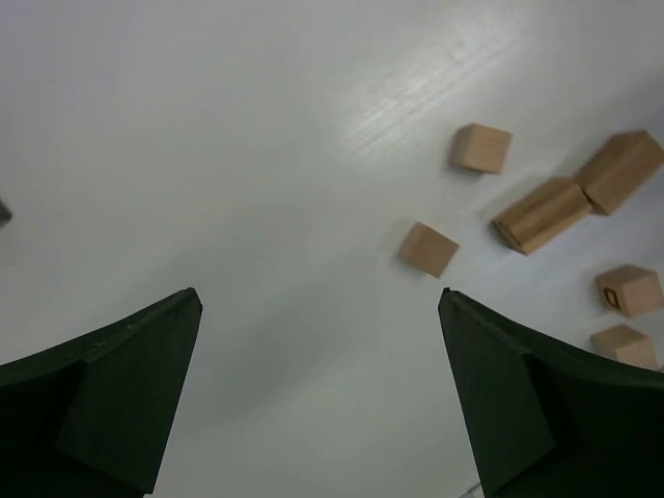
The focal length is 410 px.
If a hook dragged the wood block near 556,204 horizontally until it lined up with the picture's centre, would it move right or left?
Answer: left
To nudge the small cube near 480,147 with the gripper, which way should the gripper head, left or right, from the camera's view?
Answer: right
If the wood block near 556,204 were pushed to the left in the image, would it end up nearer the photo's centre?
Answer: yes
